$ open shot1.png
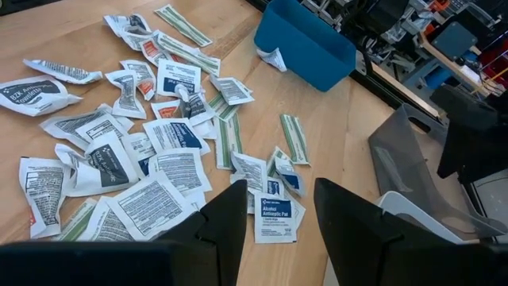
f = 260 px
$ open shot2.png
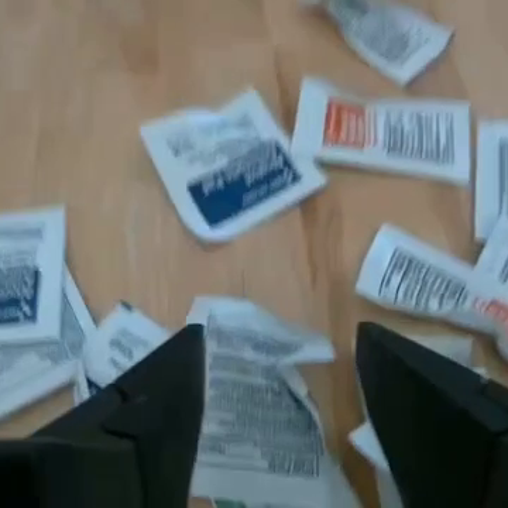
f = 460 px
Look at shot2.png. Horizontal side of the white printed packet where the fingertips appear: left
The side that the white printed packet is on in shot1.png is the left.
